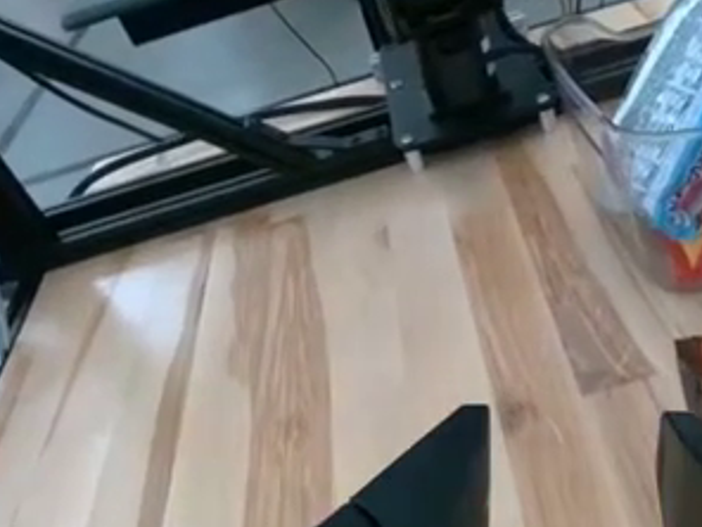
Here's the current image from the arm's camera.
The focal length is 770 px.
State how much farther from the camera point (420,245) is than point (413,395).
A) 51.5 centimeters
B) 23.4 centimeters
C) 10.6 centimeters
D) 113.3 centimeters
C

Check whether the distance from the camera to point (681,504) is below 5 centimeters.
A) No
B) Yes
A

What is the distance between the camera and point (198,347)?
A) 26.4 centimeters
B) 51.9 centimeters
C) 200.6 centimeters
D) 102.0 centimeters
B

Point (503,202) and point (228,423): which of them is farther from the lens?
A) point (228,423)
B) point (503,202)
B

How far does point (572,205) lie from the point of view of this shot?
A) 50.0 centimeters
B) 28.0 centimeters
A

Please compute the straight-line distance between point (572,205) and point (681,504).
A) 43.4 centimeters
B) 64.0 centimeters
A

